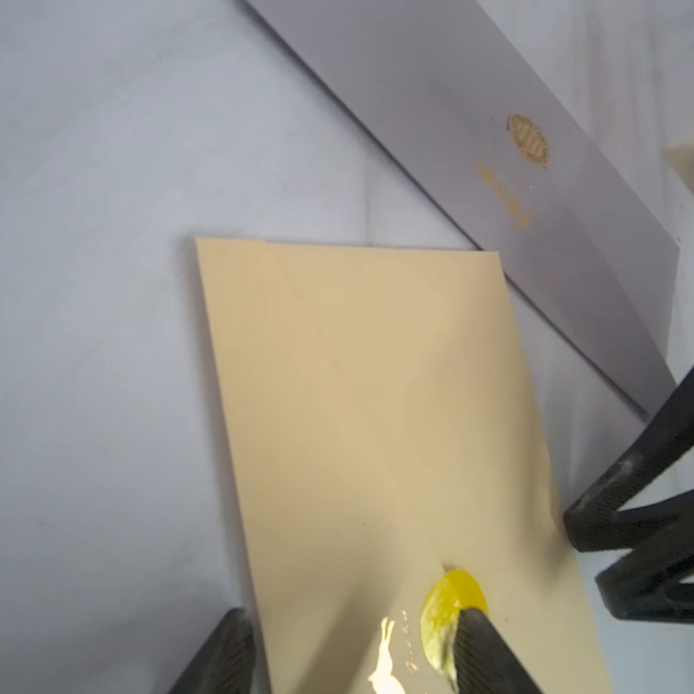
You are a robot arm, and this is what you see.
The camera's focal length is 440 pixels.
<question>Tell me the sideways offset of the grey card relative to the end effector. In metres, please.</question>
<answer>Something like 0.066 m right.</answer>
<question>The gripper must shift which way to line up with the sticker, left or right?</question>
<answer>The answer is right.</answer>
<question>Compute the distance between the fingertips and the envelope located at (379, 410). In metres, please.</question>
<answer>0.054 m.</answer>
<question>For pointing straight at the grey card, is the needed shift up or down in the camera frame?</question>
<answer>Up in the wrist-cam view.</answer>
